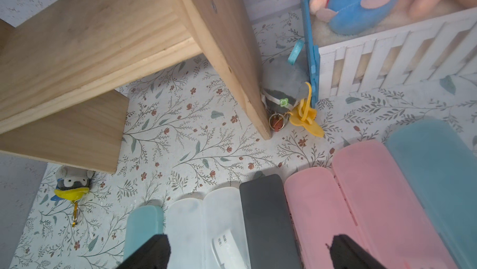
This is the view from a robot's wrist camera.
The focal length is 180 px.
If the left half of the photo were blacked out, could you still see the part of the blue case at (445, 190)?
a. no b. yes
b
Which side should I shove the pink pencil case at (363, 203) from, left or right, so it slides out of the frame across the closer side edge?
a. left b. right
a
